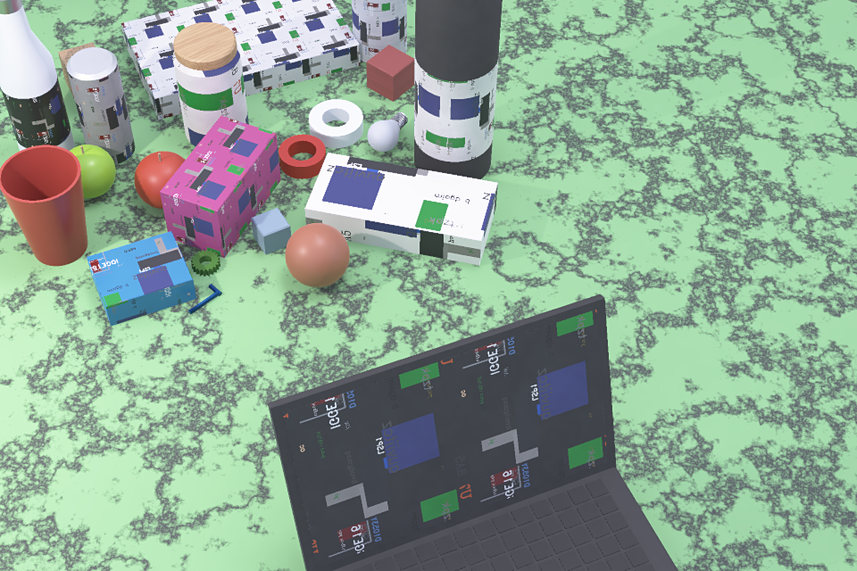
Which of the box seen at (262, 37) and the hex key seen at (206, 300) is the camera farther from?
A. the hex key
B. the box
-> B.
Depth of the can seen at (101, 102) from the viewer?
A. 2.02 m
B. 4.07 m
C. 2.87 m
D. 1.42 m
-> D.
Which is closer to the camera if you compare the spot at (570, 434) and the spot at (355, 70)?
A. the spot at (570, 434)
B. the spot at (355, 70)
-> A.
Going by depth from the camera, is the spot at (669, 142) the nearer one relative to the cup seen at (53, 217)?
A. No
B. Yes
-> A.
Could you estimate how far the spot at (619, 344) is from the camera?
A. 0.39 m
B. 1.35 m
C. 0.73 m
-> B.
Is the separation between the spot at (397, 143) and the camera under 0.7 m?
A. Yes
B. No
-> B.
Depth estimate for the spot at (448, 20), please.
A. 5.09 m
B. 1.31 m
C. 0.66 m
D. 2.58 m
-> B.
